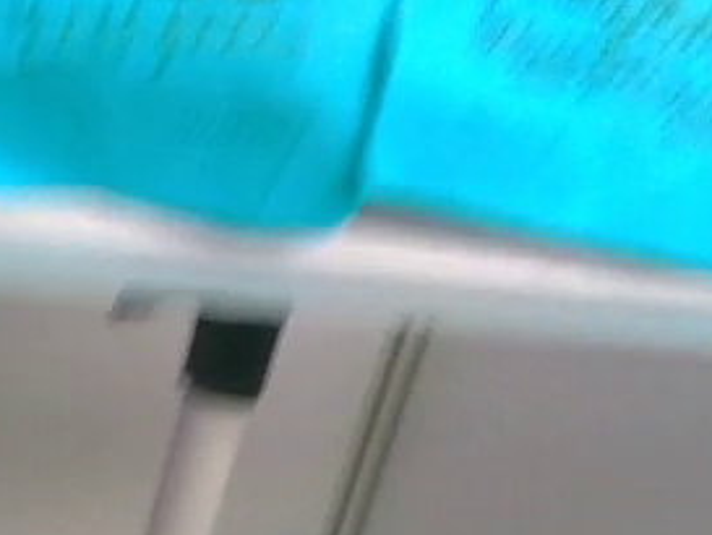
How far off is the spot at (225, 110) from whoever took this picture? Approx. 210 mm.
camera distance: the spot at (645, 450) less than the spot at (27, 494)? Nope.
Estimate the distance from the camera to the spot at (43, 452). Approx. 661 mm.
Does the spot at (199, 40) or the spot at (632, 53) sit farther from the camera? The spot at (632, 53).
